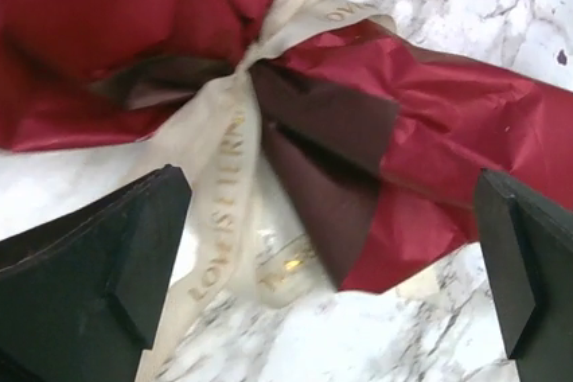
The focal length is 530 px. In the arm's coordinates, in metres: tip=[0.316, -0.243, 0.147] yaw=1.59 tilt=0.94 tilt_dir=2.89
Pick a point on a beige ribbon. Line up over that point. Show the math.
Beige ribbon: at (209, 137)
Going straight down, the gripper lands at: (264, 160)
Offset right in the image: about -0.026 m
Offset up in the image: about 0.010 m
Image right, in the arm's axes = (cos(yaw), sin(yaw)) = (cos(1.59), sin(1.59)) = (-0.019, 1.000)
Image up, in the arm's axes = (-sin(yaw), cos(yaw)) = (-1.000, -0.019)
Move = offset right * image right + offset up * image up = -0.026 * (-0.019, 1.000) + 0.010 * (-1.000, -0.019) = (-0.010, -0.026) m
Target = tip + move = (0.316, -0.243) + (-0.010, -0.026) = (0.306, -0.269) m
Distance to move = sqrt((-0.010)^2 + (-0.026)^2) = 0.028 m
Lined up to begin with (within 0.02 m)? 0.028 >= 0.02, so no
